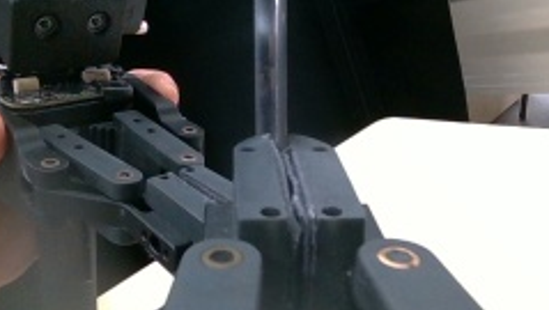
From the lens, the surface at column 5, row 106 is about 0.164 m away.
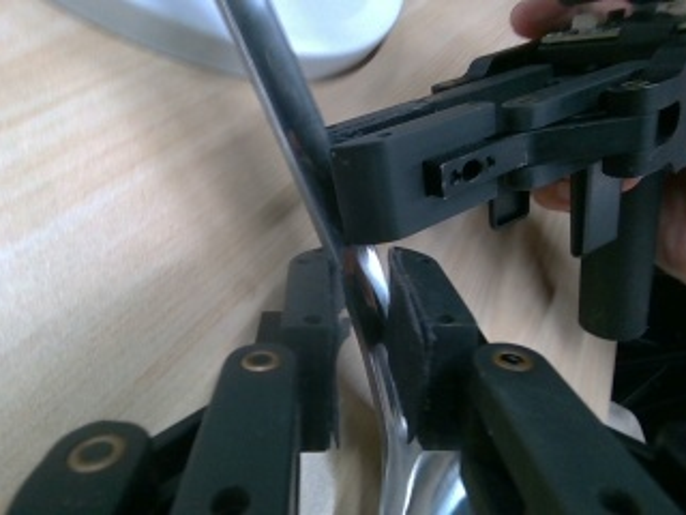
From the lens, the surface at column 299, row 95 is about 0.088 m away.
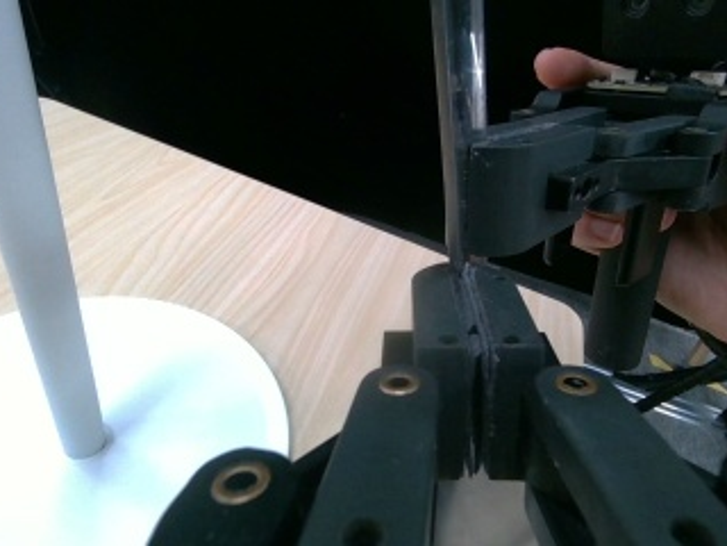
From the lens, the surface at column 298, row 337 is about 0.362 m away.
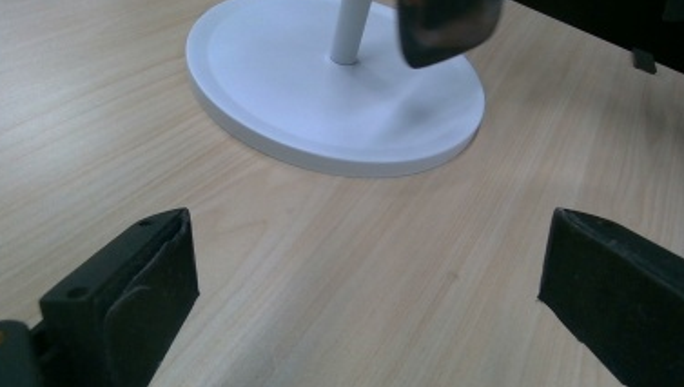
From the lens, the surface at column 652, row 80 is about 0.395 m away.
